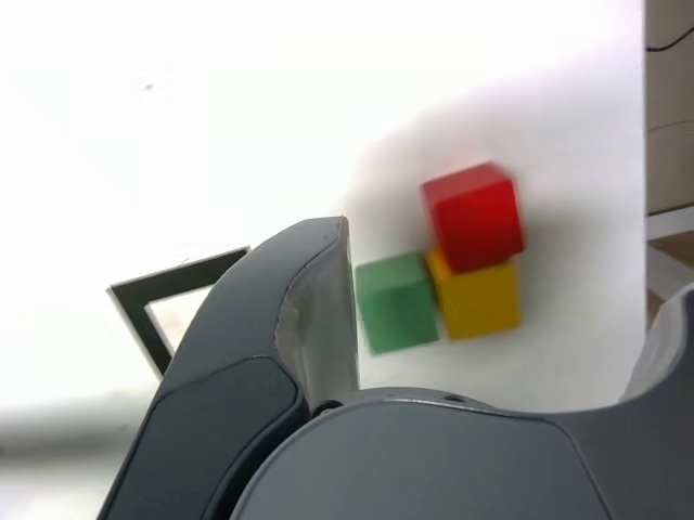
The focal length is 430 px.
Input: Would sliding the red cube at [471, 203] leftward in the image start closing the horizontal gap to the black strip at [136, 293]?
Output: yes
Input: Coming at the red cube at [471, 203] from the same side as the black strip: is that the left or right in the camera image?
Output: left
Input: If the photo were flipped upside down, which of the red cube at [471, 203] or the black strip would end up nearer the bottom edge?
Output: the red cube
